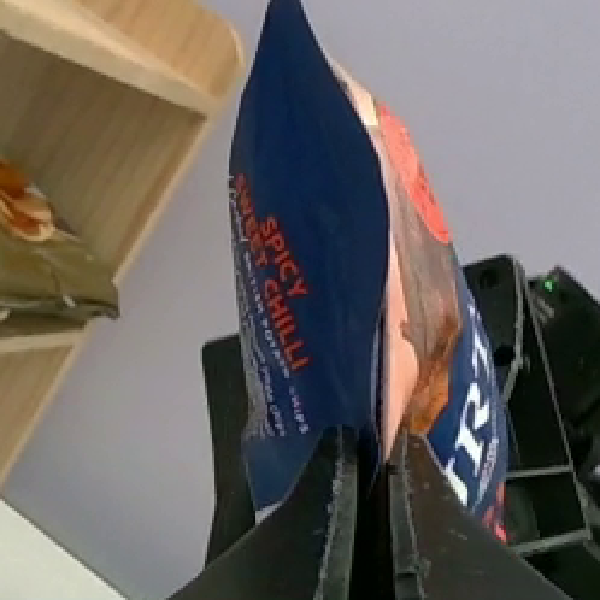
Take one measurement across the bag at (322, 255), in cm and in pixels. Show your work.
Actual span ~ 3.9 cm
Opposite edges: (235, 261), (451, 248)
Span in pixels = sqrt((451 - 235)**2 + (261 - 248)**2) = 216 px
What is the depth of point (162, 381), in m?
0.913
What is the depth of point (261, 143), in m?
0.153
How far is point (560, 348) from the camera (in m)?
0.404
